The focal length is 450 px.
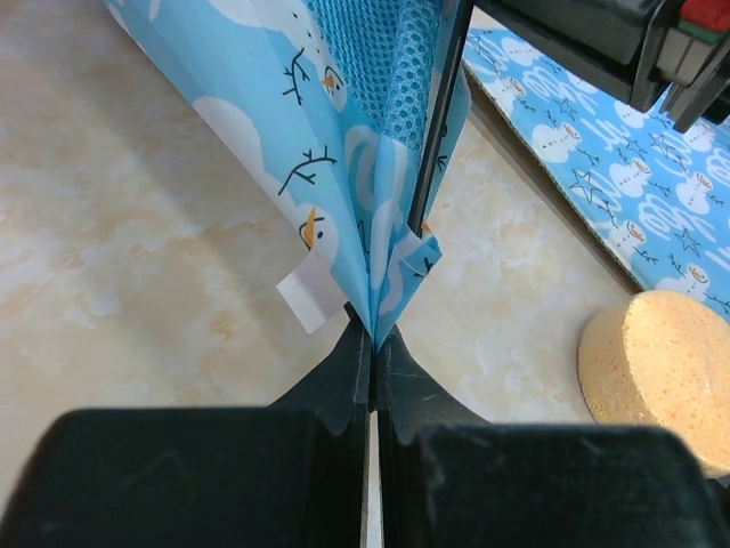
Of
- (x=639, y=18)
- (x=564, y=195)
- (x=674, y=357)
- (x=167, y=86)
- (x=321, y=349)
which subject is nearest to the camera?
(x=639, y=18)

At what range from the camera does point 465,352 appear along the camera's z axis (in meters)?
0.257

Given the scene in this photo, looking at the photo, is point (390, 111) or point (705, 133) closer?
point (390, 111)

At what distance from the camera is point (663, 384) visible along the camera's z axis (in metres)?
0.241

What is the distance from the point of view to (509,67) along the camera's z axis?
36.7 cm

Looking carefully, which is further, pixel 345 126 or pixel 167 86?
pixel 167 86

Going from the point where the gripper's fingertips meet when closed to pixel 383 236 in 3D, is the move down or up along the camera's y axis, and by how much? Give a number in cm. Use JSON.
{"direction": "up", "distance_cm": 2.9}

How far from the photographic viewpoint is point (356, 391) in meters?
0.087

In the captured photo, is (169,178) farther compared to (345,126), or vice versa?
(169,178)

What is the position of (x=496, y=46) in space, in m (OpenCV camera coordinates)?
(0.107, -0.195, 0.377)

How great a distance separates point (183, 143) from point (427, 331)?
0.591 ft

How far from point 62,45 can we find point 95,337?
7.45 inches

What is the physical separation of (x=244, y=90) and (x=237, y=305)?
0.428 ft

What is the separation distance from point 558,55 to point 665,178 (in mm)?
341

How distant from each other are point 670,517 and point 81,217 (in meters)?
0.258

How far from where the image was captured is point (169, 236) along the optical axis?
23.2 cm

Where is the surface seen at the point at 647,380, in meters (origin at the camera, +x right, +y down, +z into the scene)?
(0.150, 0.057, 0.239)

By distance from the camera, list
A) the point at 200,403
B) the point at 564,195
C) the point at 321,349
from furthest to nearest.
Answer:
the point at 564,195, the point at 321,349, the point at 200,403

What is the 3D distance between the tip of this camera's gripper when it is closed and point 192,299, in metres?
0.116

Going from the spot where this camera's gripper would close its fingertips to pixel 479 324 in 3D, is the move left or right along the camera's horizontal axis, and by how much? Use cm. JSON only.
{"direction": "right", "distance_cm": 6.5}

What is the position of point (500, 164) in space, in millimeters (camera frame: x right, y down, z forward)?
(99, -84, 341)

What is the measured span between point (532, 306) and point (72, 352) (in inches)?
9.99

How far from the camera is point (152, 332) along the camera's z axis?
0.683 ft

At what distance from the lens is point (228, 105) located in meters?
0.121

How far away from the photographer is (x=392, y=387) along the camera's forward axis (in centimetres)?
8.9

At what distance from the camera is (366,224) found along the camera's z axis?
0.120m

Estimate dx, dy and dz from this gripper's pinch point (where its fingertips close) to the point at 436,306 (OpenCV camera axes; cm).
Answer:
(3.8, 0.0, 11.5)
